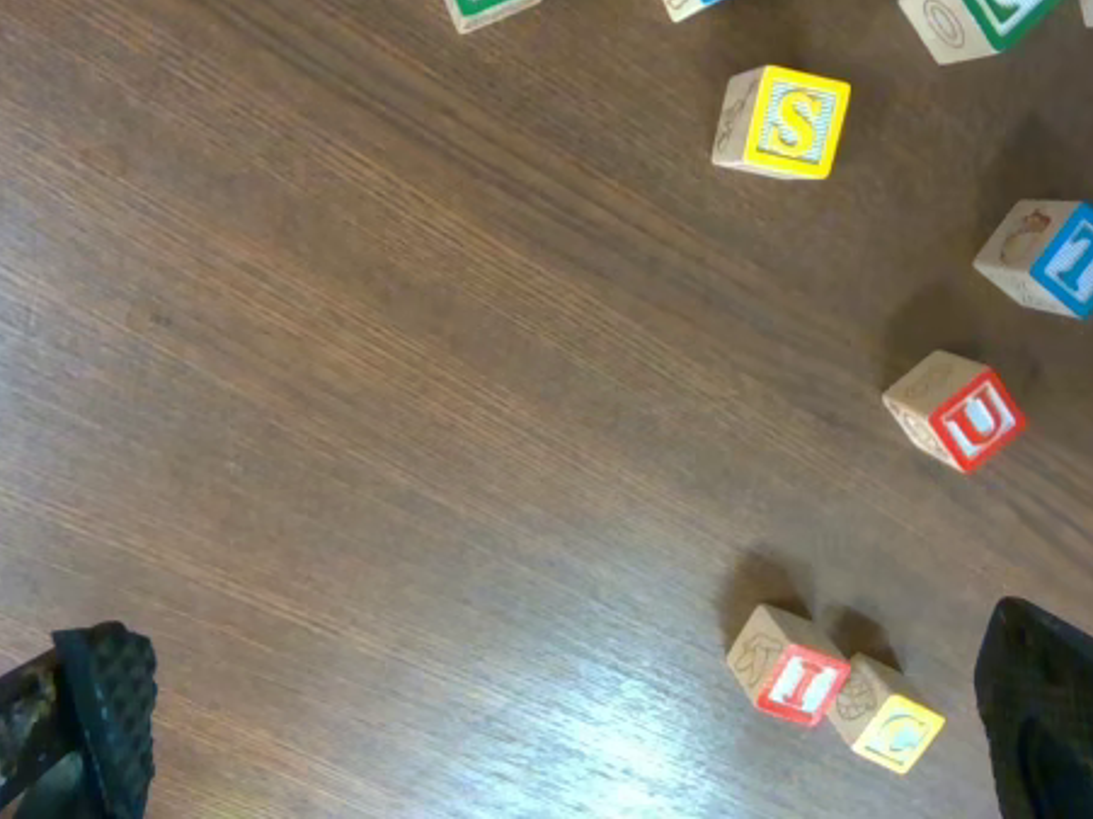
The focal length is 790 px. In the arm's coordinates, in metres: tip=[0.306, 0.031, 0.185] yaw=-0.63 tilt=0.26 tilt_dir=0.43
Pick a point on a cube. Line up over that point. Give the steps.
Cube: pixel (786, 105)
Going straight down, the gripper lands at: (468, 354)
Gap right in the picture ≈ 0.099 m
Gap up in the picture ≈ 0.085 m
Picture right, in the arm's axes = (cos(yaw), sin(yaw)) = (cos(-0.63), sin(-0.63)) = (0.808, -0.589)
Picture up, in the arm's axes = (-sin(yaw), cos(yaw)) = (0.589, 0.808)
Move = gap right · picture right + gap up · picture up = 0.099 · (0.808, -0.589) + 0.085 · (0.589, 0.808) = (0.130, 0.010) m
New position = tip + move = (0.306, 0.031) + (0.130, 0.010) = (0.436, 0.041) m
Length of the move = √(0.130² + 0.010²) = 0.130 m
Lined up to begin with (within 0.02 m)? 0.130 ≥ 0.02, so no
